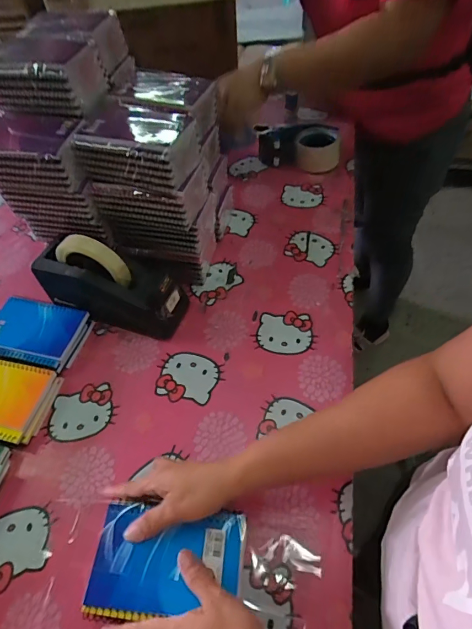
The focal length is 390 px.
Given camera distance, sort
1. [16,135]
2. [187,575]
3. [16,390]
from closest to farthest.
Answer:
[187,575], [16,390], [16,135]

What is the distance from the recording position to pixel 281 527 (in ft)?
1.371

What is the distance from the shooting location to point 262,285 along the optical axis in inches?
24.49

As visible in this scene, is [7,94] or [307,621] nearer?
[307,621]

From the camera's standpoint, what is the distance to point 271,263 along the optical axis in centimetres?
64.7

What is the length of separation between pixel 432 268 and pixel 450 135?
881 millimetres

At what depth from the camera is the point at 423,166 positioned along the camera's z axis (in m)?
1.114

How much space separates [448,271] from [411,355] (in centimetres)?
49.7

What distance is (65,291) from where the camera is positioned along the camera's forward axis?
21.95 inches

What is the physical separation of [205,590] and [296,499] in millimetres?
149

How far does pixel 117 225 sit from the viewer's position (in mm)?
561

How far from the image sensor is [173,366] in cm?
53.8

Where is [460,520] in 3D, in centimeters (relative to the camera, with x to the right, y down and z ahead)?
(12.9, 11.9, 22.4)

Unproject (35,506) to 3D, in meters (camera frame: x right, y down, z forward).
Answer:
(-0.224, 0.215, 0.437)

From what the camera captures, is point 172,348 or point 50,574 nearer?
point 50,574

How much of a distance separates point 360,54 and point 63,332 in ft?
2.252

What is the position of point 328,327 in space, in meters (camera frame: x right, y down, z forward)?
(0.133, 0.019, 0.563)

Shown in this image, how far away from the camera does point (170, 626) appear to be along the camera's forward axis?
314 mm

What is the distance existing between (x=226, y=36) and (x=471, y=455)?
957mm

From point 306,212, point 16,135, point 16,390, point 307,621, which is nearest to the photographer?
point 307,621

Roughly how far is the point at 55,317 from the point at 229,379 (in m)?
0.267

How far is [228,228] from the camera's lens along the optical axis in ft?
2.286
